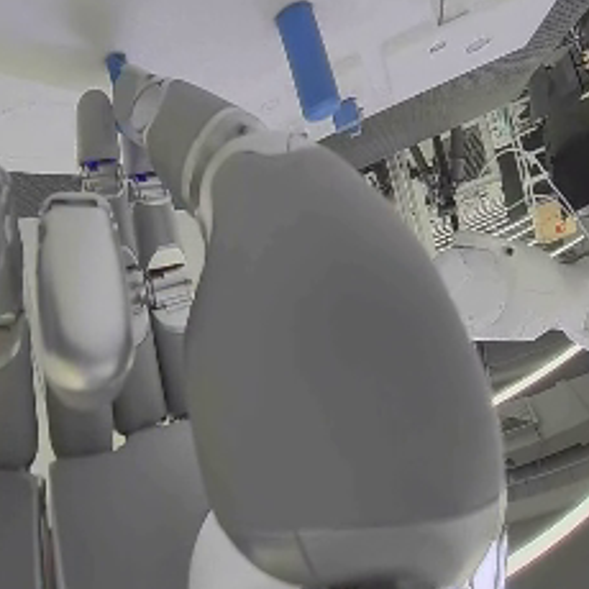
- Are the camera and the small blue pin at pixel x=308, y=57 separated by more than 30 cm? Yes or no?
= no
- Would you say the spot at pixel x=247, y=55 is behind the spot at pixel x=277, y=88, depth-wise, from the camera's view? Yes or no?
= no
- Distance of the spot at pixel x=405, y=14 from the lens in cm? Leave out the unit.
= 16.0
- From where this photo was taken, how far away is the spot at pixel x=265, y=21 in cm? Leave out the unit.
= 13.1
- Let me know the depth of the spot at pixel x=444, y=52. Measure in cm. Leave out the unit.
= 22.7
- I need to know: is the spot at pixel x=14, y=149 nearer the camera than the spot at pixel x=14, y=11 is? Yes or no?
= no
